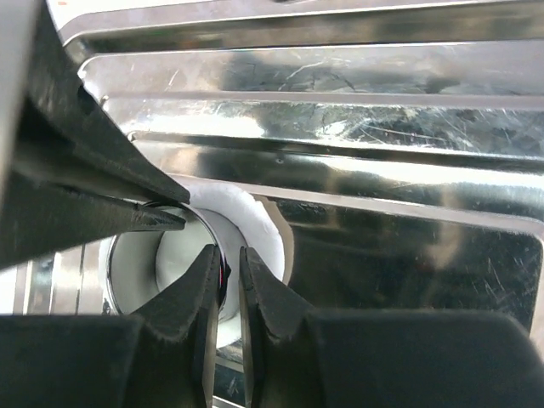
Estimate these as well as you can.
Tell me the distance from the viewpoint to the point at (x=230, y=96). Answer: 18.1 cm
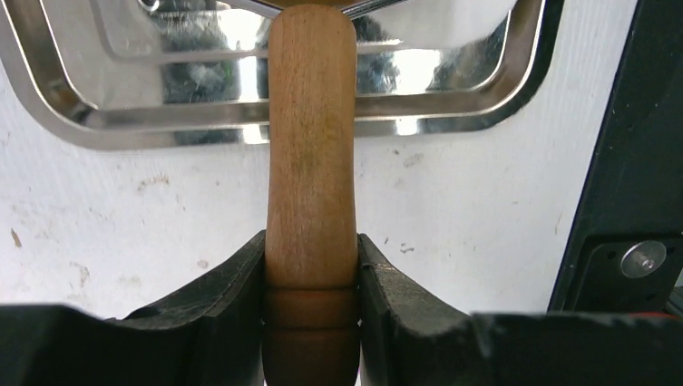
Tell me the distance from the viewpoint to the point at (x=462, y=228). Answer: 25.2 cm
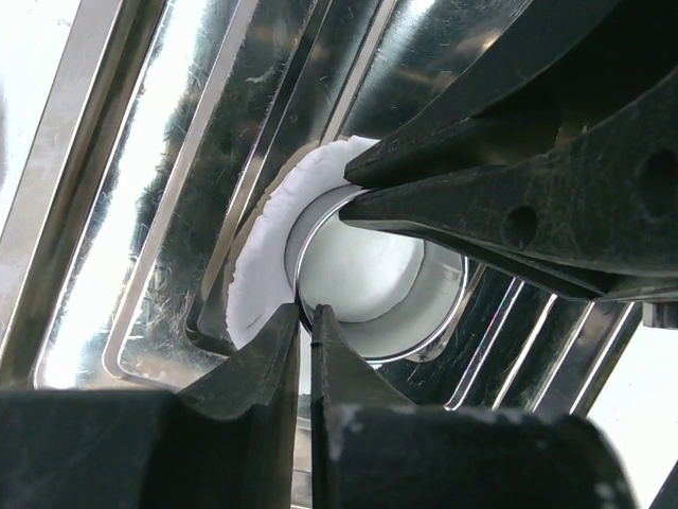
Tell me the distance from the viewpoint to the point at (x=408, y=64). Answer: 17.0 cm
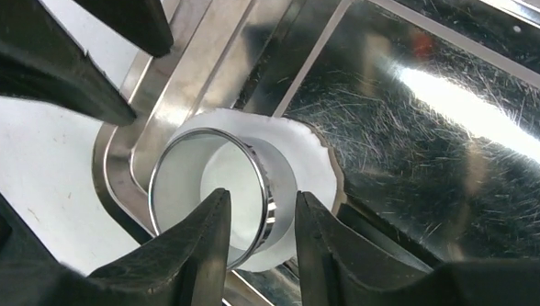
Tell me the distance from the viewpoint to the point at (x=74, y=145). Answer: 25.6 cm
